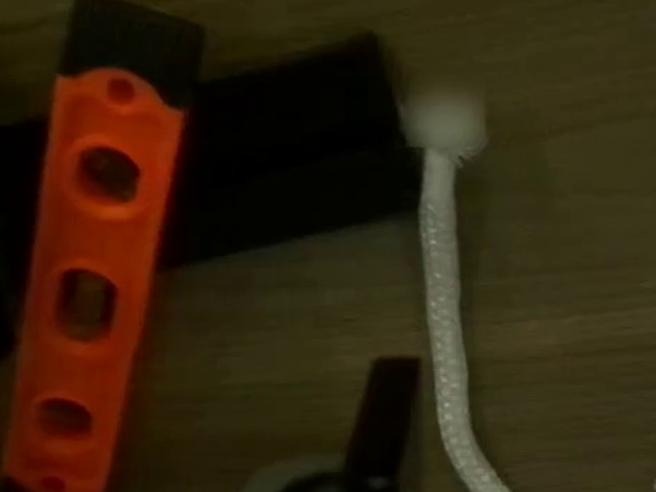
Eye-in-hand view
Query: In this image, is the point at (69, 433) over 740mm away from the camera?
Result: nope
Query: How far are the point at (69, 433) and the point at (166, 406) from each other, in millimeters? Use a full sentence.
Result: Measured in 3D, the distance from the point at (69, 433) to the point at (166, 406) is 46mm.
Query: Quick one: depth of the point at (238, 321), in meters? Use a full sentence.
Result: Measured from the camera, the point at (238, 321) is 0.437m away.
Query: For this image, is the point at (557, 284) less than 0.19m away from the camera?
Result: nope
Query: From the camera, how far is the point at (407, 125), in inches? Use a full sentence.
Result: From where the picture was taken, the point at (407, 125) is about 15.2in away.
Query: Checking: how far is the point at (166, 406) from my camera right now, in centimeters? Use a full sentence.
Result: In this image, the depth of the point at (166, 406) is roughly 46.1cm.
